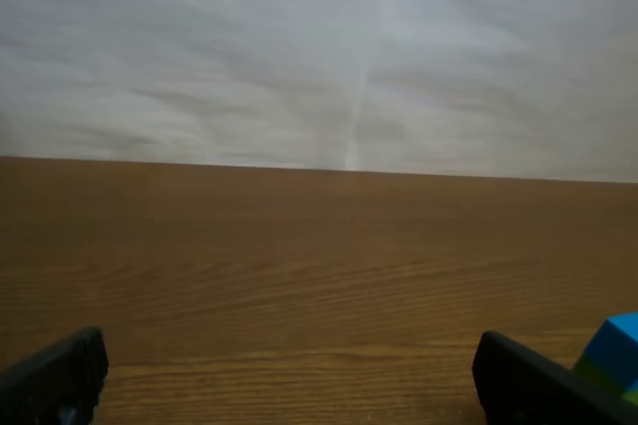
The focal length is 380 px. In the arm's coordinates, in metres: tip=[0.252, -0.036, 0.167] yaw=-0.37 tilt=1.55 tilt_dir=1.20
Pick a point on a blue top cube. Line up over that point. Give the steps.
Blue top cube: at (629, 351)
Where the gripper would land: below the picture
Error right in the picture ≈ 0.248 m
Error up in the picture ≈ 0.138 m
Picture right, in the arm's axes = (cos(yaw), sin(yaw)) = (cos(-0.37), sin(-0.37)) = (0.932, -0.362)
Picture up, in the arm's axes = (-sin(yaw), cos(yaw)) = (0.362, 0.932)
Move = error right * picture right + error up * picture up = 0.248 * (0.932, -0.362) + 0.138 * (0.362, 0.932) = (0.281, 0.039) m
Goal = tip + move = (0.252, -0.036) + (0.281, 0.039) = (0.533, 0.003) m
Length of the move = sqrt(0.281^2 + 0.039^2) = 0.284 m
Lined up already (within 0.02 m)? 0.284 >= 0.02, so no
